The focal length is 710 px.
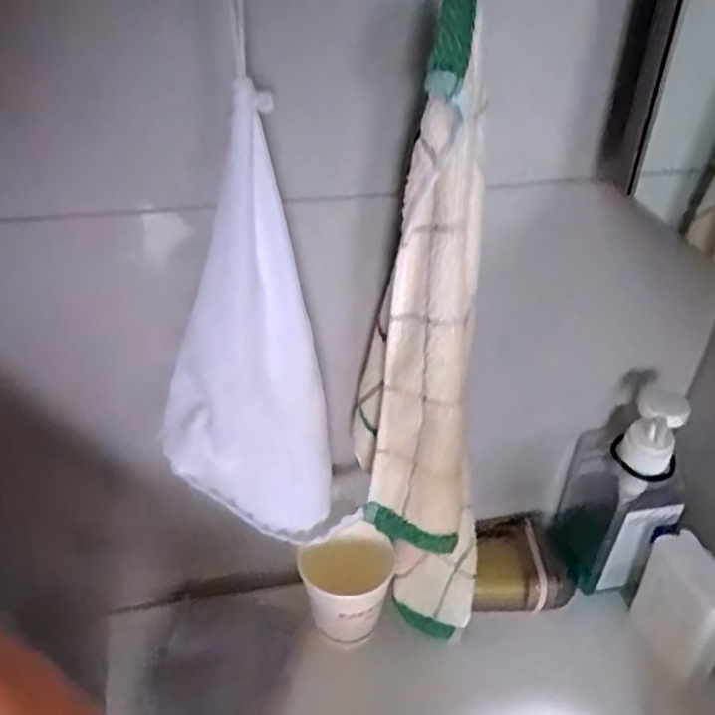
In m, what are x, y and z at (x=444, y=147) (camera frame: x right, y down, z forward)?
(0.041, -0.099, 0.336)

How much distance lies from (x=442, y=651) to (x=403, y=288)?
32.1 cm

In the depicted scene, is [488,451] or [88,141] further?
[488,451]

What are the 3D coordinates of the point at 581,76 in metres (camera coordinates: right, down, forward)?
(0.123, -0.154, 0.389)

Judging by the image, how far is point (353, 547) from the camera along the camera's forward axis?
0.56 metres

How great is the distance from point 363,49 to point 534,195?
0.14 m

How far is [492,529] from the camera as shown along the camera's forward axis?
0.60m

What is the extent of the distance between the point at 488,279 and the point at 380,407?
4.33 inches

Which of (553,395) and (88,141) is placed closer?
(88,141)

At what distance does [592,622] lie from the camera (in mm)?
569

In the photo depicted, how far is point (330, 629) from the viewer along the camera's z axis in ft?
1.73

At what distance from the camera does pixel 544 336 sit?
50.8 centimetres

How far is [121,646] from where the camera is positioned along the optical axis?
579mm

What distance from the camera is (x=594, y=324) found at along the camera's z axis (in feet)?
1.68

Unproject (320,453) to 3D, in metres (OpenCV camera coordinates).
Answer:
(-0.024, 0.061, 0.454)

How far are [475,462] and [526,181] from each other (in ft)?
0.80

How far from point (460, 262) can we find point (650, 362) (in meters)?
0.25

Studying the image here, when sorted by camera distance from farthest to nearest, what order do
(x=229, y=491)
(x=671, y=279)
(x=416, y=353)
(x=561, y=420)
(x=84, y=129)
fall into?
(x=561, y=420) > (x=671, y=279) > (x=229, y=491) > (x=416, y=353) > (x=84, y=129)

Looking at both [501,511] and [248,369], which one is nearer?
[248,369]

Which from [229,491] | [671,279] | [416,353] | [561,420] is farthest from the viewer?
[561,420]

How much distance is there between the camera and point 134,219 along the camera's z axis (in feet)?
1.24

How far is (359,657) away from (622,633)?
210 mm

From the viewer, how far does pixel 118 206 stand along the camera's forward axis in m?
0.36
